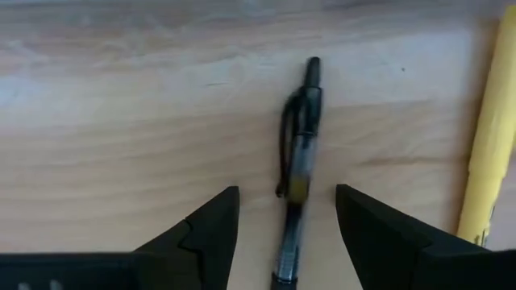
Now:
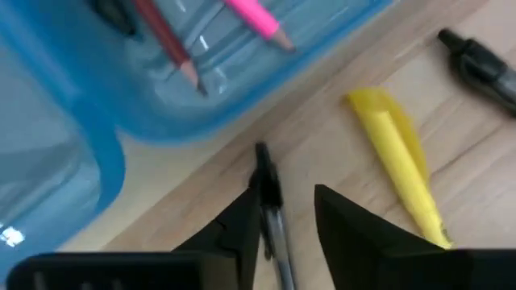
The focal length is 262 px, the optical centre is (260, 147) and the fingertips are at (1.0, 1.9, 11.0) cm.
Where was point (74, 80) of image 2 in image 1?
out of view
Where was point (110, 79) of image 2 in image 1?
out of view
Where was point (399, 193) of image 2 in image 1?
[474, 148]
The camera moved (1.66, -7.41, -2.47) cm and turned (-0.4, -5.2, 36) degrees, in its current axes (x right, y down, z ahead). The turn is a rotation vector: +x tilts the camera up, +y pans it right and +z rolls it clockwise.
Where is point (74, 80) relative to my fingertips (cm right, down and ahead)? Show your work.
Match in image 1: out of view, so can't triangulate
Depth ~ 10.0 cm
Right of the camera = (x - centre x) * depth / focal length = (74 - 260) * 10.0 / 262 = -7.1 cm
Down from the camera = (y - centre y) * depth / focal length = (80 - 147) * 10.0 / 262 = -2.6 cm
Offset = (right, down, depth) - fingertips = (-7.1, -2.6, 10.0) - (1.0, 1.9, 11.0) = (-8.1, -4.5, -1.0) cm
Would the fingertips close on that exact spot? no
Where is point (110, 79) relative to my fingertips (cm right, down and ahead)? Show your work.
Match in image 1: out of view, so can't triangulate
Depth ~ 10.2 cm
Right of the camera = (x - centre x) * depth / focal length = (110 - 260) * 10.2 / 262 = -5.8 cm
Down from the camera = (y - centre y) * depth / focal length = (79 - 147) * 10.2 / 262 = -2.6 cm
Offset = (right, down, depth) - fingertips = (-5.8, -2.6, 10.2) - (1.0, 1.9, 11.0) = (-6.8, -4.5, -0.8) cm
Would the fingertips close on that exact spot? no
